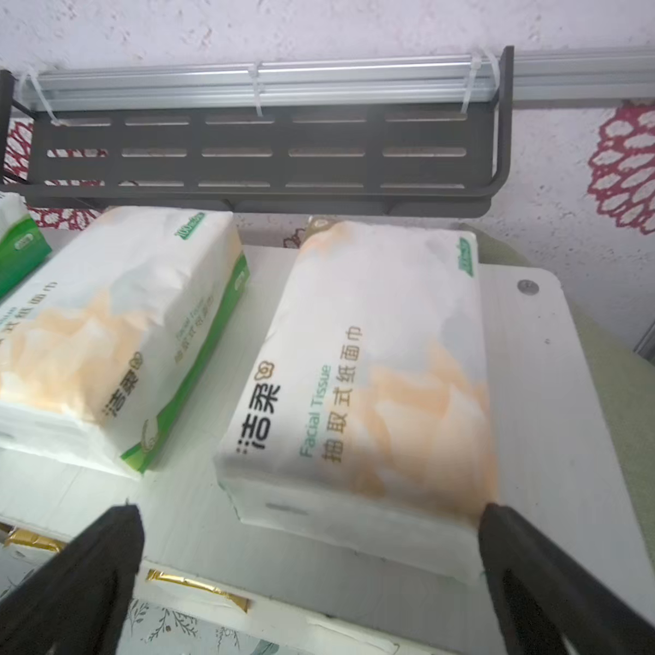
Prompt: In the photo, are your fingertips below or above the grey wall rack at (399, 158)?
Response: Below.

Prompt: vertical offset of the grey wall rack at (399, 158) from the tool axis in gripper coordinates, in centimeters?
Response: 6.3 cm up.

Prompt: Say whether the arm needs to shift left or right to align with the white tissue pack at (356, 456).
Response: Right.

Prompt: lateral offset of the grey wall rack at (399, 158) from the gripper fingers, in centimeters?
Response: 8.1 cm right.

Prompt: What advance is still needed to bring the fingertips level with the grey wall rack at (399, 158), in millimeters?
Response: 305 mm.

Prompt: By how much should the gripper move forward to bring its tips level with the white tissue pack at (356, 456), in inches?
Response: 1.0 in.

